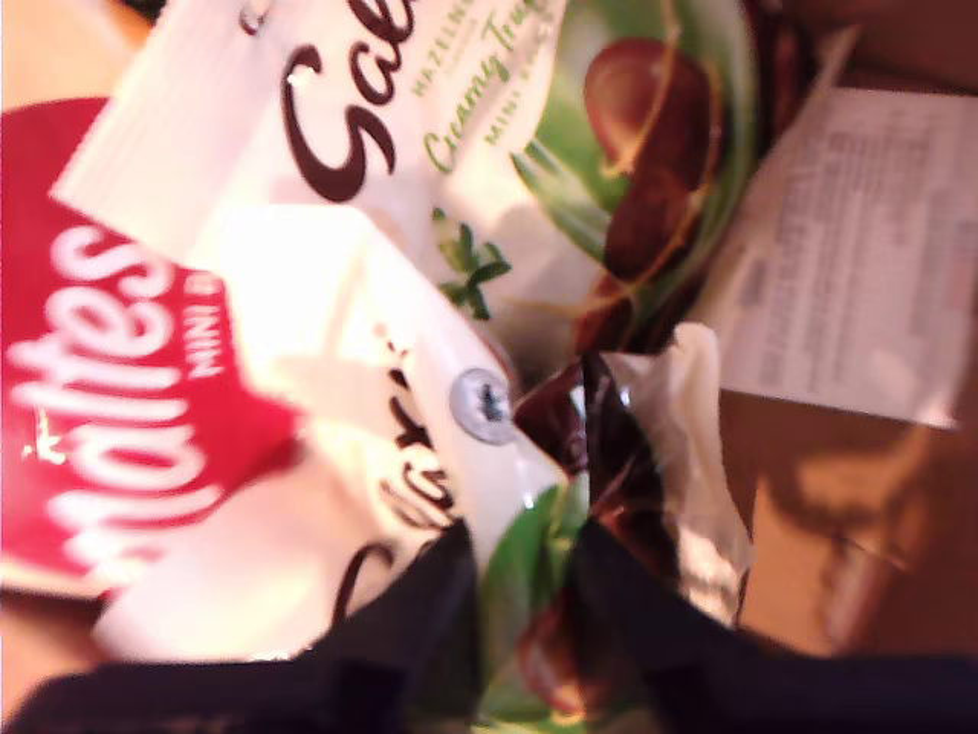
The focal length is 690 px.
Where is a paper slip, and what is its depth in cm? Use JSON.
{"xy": [858, 317], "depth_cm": 16.9}
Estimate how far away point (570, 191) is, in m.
0.140
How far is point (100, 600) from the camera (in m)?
0.145
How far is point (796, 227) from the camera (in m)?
0.175
